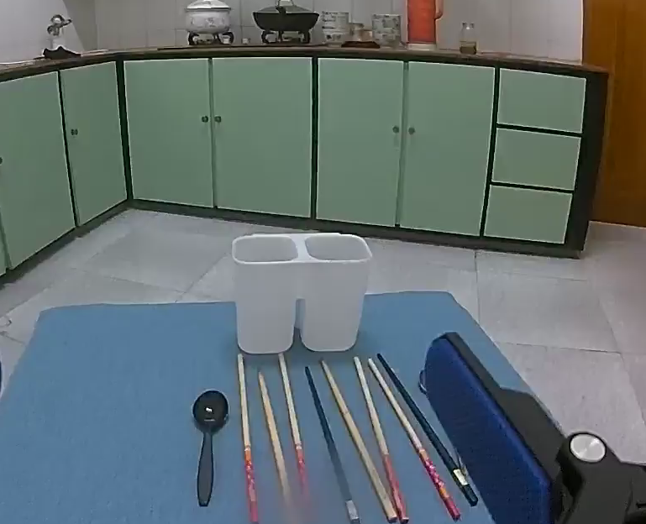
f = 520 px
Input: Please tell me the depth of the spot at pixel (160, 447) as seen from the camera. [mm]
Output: Depth: 442mm.
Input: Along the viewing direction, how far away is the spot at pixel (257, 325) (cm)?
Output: I'd estimate 56.9cm.
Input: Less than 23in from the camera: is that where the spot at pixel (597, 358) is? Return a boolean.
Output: false
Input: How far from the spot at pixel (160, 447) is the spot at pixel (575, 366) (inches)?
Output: Around 52.0in.
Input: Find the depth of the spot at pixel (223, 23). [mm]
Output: It's 2185mm away.
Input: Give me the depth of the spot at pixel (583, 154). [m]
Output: The camera is 1.854m from the spot at pixel (583, 154).
